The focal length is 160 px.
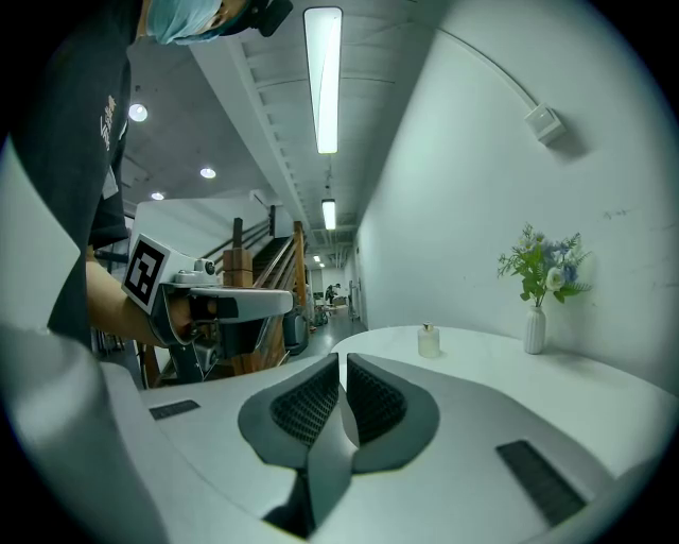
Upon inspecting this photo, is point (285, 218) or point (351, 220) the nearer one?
point (351, 220)

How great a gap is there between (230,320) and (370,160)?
240.8 cm

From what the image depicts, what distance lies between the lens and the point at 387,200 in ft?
5.051

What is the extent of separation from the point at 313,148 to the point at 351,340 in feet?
6.983

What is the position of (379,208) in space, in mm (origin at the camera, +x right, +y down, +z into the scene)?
(481, -806, 1848)

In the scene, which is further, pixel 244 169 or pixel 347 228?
pixel 347 228

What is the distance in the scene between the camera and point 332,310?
14.756ft

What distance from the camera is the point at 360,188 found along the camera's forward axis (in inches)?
100.91

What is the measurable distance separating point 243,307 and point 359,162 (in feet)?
7.938

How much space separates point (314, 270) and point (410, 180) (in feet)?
12.411

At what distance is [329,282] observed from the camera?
4557 mm

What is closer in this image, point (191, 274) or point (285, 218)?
point (191, 274)

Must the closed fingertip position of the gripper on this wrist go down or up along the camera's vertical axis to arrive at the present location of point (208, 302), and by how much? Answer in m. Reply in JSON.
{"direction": "up", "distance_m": 0.026}

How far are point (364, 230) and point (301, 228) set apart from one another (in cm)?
141.1

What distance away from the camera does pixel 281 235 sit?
17.239ft

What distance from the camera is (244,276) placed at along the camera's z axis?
43.07 inches

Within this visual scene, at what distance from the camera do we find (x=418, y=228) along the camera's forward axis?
40.19 inches

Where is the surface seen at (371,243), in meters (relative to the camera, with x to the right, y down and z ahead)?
(0.496, -0.479, 2.435)

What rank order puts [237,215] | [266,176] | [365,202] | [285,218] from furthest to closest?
[285,218] → [237,215] → [365,202] → [266,176]

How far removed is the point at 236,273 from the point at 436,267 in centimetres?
135.0

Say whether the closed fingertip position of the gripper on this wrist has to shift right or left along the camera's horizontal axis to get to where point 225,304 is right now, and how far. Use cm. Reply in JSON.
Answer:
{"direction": "left", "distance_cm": 10.1}

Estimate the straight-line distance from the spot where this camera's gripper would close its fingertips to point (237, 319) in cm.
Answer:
9.5

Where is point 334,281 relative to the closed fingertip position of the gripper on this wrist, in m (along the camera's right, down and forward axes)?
(-0.143, 0.130, 4.461)

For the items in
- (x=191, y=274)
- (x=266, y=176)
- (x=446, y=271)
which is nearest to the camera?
(x=191, y=274)

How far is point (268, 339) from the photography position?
5.783ft

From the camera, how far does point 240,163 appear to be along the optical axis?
7.861 feet

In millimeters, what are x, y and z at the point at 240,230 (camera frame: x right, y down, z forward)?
(-2540, -1139, 3627)
